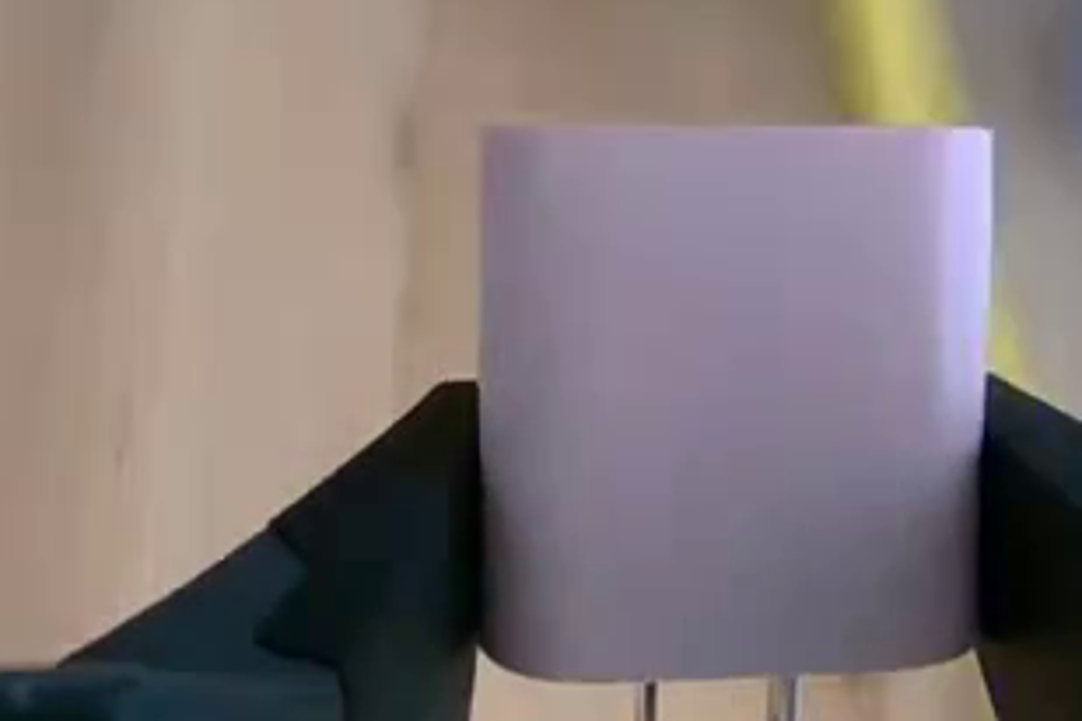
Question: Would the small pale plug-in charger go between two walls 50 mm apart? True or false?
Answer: true

